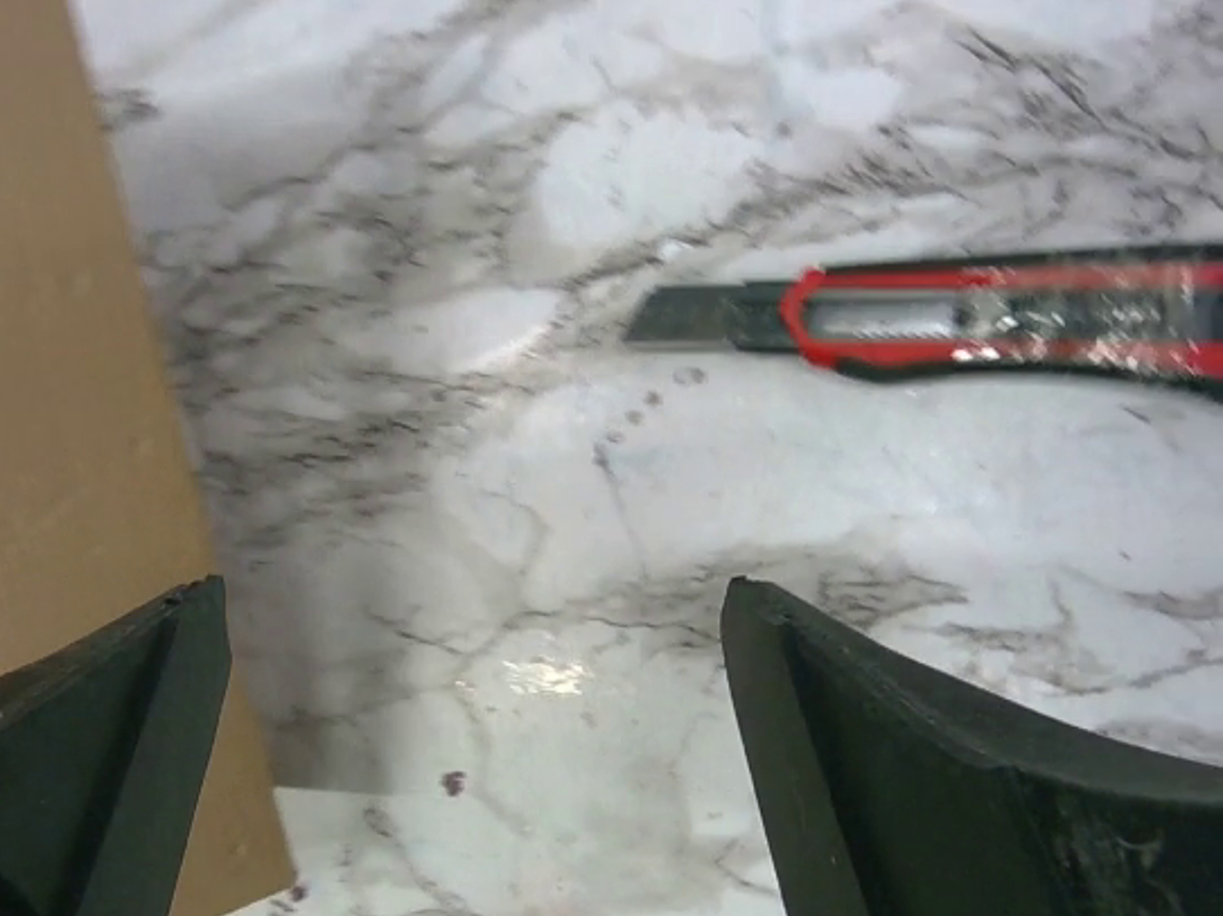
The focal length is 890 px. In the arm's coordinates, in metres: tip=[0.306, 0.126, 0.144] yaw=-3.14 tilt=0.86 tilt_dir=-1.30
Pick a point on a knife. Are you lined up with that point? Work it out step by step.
Knife: pixel (1136, 312)
Spot straight below the gripper: (621, 530)
Error right in the image ≈ 0.132 m
Error up in the image ≈ 0.058 m
Image right, in the arm's axes = (cos(yaw), sin(yaw)) = (cos(-3.14), sin(-3.14)) = (-1.000, -0.002)
Image up, in the arm's axes = (-sin(yaw), cos(yaw)) = (0.002, -1.000)
Move = error right × image right + error up × image up = 0.132 × (-1.000, -0.002) + 0.058 × (0.002, -1.000) = (-0.132, -0.058) m
Target = tip + move = (0.306, 0.126) + (-0.132, -0.058) = (0.174, 0.068) m
Length of the move = √((-0.132)² + (-0.058)²) = 0.144 m
Lined up (within 0.02 m)? 0.144 ≥ 0.02, so no
